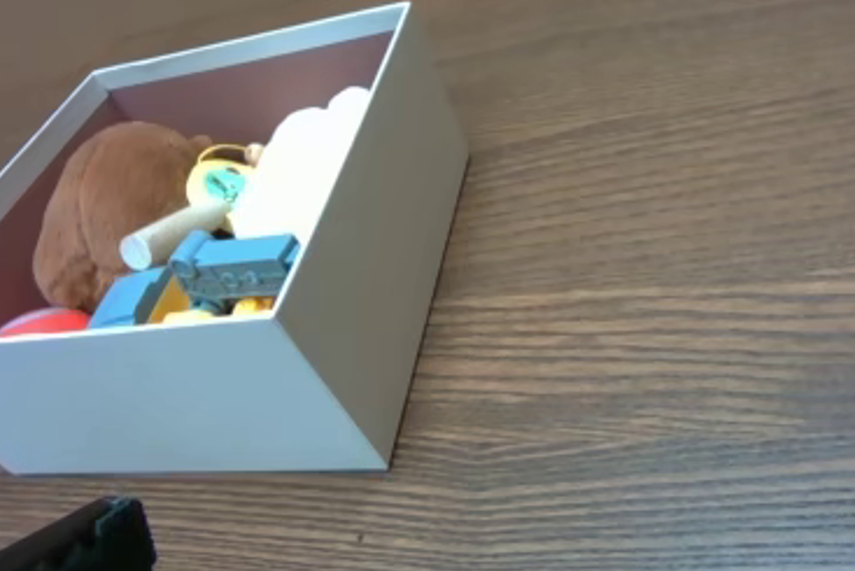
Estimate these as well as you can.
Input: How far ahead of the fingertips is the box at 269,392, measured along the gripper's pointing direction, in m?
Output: About 0.141 meters.
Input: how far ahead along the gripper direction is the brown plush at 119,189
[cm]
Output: About 24.8 centimeters.
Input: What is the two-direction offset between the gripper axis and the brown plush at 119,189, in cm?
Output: Left 17.2 centimeters, then down 3.8 centimeters.
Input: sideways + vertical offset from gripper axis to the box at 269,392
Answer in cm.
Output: Left 7.8 centimeters, then down 7.3 centimeters.
